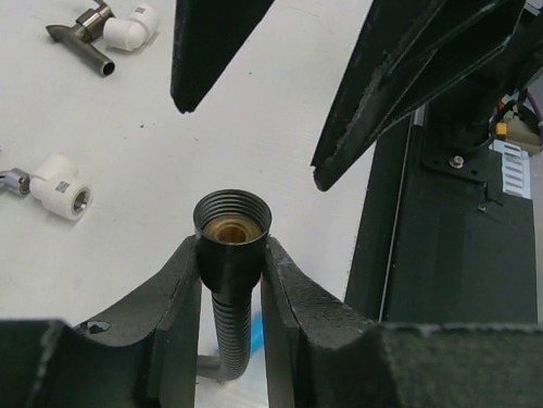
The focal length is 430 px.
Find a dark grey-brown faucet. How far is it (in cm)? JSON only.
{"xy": [88, 27], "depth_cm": 51.1}
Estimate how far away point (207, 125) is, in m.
0.47
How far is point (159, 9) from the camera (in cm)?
57.0
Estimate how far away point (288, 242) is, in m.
0.41
